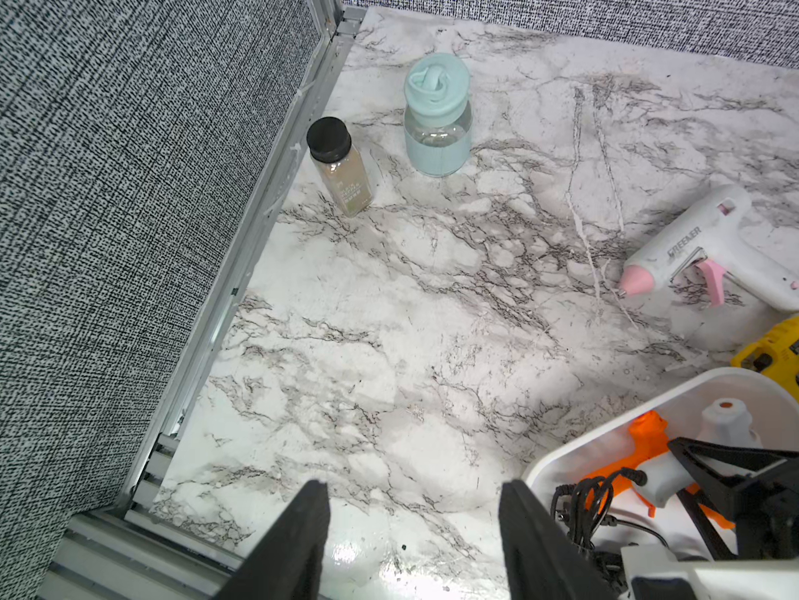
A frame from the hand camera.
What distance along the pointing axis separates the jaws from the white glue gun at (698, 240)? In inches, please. 10.6 inches
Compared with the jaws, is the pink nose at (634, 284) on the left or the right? right
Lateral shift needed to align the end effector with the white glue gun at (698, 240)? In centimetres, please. right by 29.7 centimetres
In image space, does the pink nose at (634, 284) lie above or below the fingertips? above
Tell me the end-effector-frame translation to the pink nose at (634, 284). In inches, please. right by 9.1 inches, then down by 1.9 inches, then forward by 9.9 inches
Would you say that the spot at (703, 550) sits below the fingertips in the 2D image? yes
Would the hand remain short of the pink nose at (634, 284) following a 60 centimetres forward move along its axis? no
